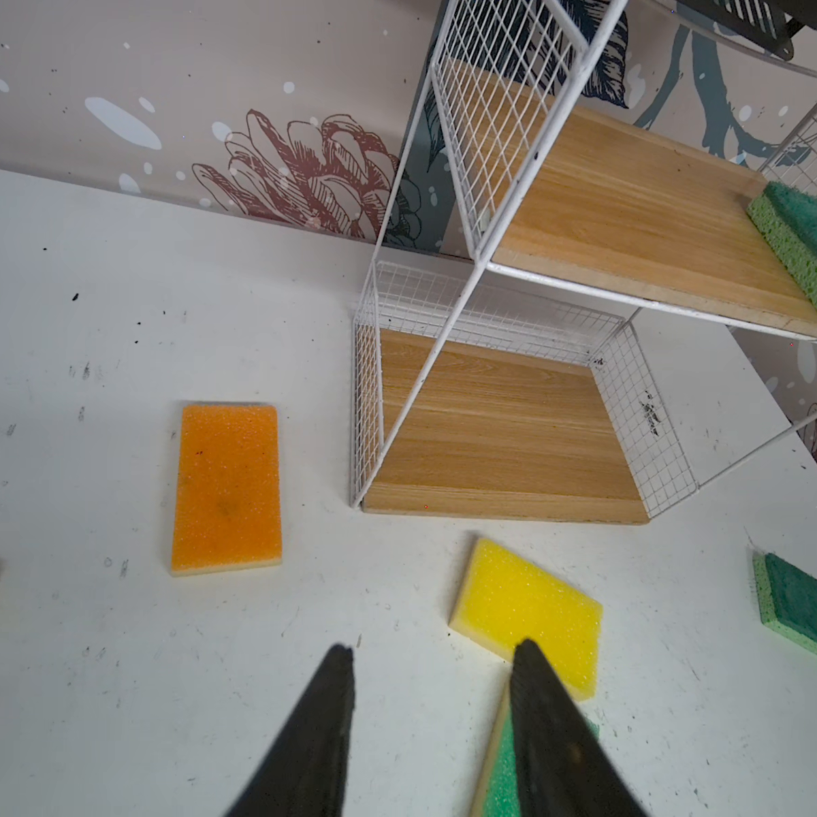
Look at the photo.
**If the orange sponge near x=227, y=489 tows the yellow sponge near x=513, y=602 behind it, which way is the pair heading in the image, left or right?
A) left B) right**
A)

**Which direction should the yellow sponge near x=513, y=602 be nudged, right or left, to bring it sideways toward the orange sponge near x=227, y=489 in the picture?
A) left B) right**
A)

